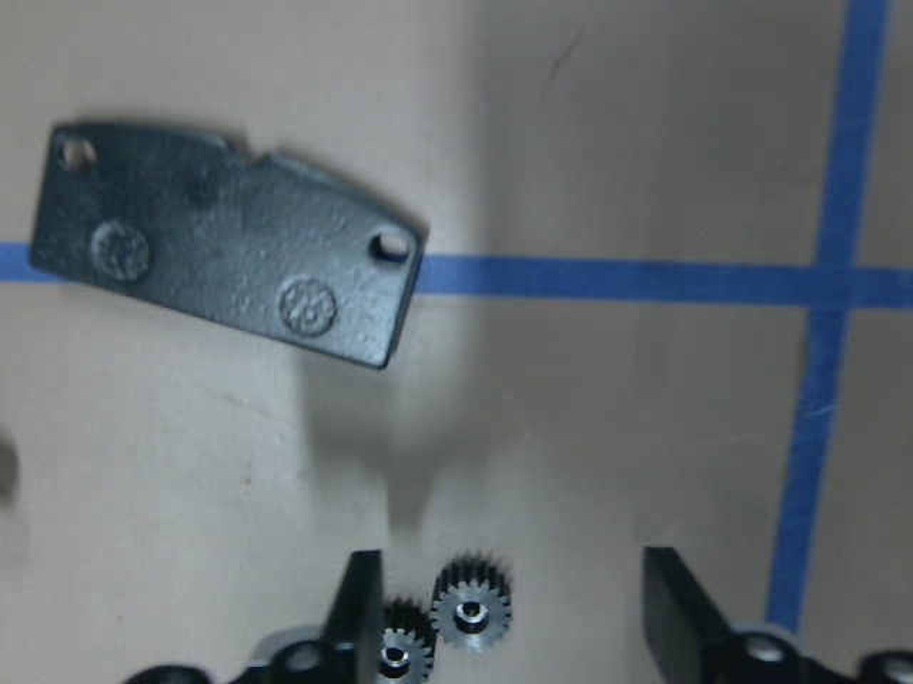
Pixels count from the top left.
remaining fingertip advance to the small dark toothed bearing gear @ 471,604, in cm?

around 1.7 centimetres

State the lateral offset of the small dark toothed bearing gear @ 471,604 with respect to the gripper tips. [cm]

left 1.0 centimetres

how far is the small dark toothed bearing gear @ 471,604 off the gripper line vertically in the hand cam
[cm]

down 1.5 centimetres

